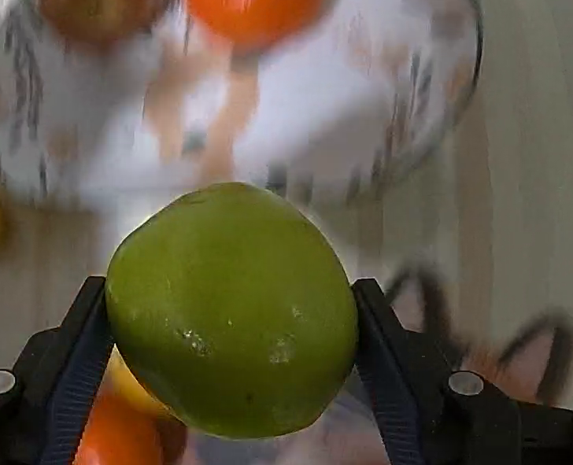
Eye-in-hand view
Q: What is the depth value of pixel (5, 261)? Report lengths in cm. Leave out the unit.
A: 26.4
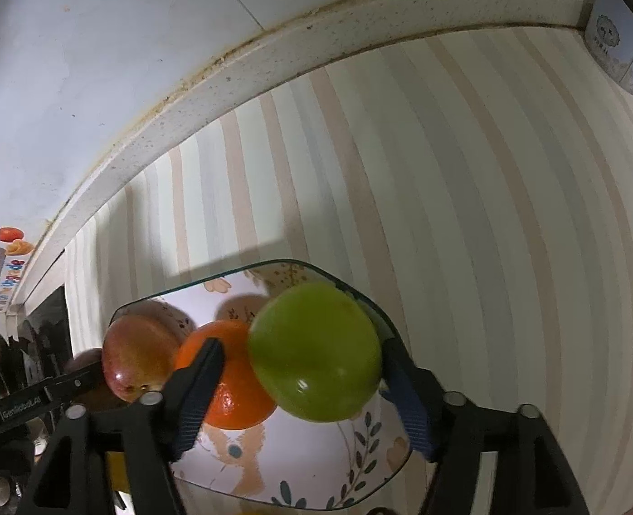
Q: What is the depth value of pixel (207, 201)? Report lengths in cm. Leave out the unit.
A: 20.6
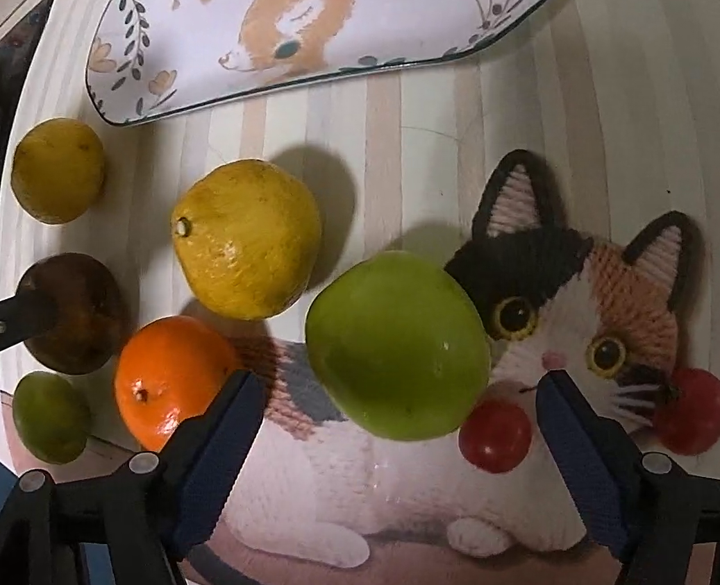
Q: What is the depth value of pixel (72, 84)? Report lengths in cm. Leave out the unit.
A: 25.5
